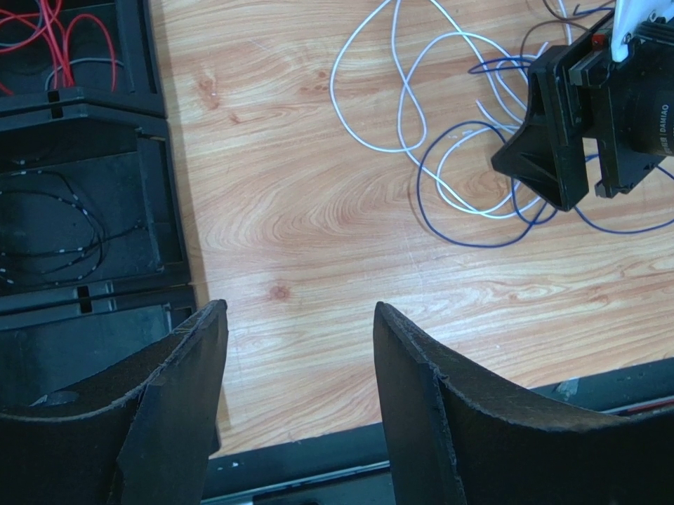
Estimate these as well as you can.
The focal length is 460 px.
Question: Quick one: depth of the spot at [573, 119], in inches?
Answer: 10 inches.

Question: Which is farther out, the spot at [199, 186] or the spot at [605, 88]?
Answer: The spot at [199, 186].

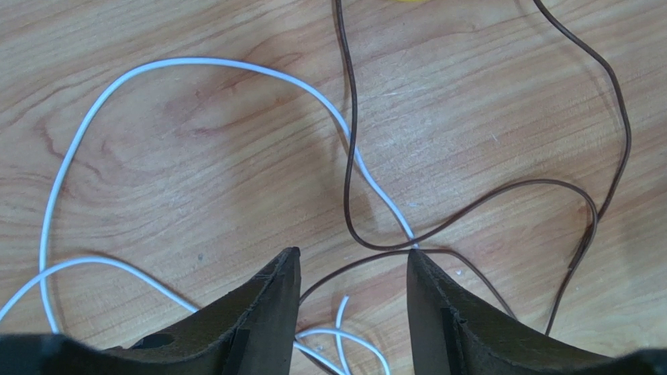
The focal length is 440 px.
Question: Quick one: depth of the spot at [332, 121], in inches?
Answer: 6 inches.

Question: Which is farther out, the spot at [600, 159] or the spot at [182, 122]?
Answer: The spot at [600, 159].

